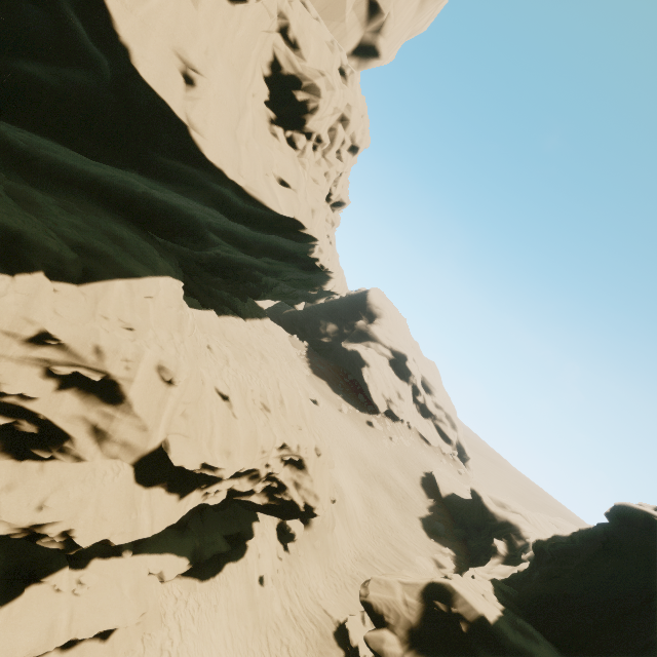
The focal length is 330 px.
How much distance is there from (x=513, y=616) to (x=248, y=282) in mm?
24224

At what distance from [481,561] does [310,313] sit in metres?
54.6

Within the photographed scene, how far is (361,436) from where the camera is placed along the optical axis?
45.6 metres

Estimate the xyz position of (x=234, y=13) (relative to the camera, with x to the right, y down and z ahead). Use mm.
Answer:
(-2924, -9795, 10227)

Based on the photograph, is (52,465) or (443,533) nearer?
(52,465)

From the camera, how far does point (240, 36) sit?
1077 centimetres

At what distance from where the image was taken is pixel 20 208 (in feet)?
32.9

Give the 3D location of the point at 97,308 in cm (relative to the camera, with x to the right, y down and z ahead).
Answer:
(-682, -59, 968)

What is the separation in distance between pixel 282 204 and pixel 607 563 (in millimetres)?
20037

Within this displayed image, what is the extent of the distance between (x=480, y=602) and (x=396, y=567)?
13.8 m

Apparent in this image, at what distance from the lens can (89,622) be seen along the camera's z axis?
9.55 m

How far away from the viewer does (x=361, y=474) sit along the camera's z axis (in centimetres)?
3606

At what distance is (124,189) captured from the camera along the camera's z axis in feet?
52.4

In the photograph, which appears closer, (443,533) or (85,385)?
(85,385)

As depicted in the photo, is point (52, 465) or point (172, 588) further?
point (172, 588)

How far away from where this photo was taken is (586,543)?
1591 centimetres

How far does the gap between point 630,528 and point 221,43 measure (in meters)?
24.9

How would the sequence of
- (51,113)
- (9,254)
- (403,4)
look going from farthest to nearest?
(403,4)
(9,254)
(51,113)

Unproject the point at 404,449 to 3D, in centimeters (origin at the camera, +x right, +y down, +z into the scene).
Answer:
(1222, 1927, 5247)

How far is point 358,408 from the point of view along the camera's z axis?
174 feet

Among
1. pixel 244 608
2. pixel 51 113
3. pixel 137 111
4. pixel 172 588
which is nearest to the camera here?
pixel 51 113

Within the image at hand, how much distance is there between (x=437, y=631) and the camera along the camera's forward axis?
41.5ft

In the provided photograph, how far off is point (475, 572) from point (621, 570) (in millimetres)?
7494
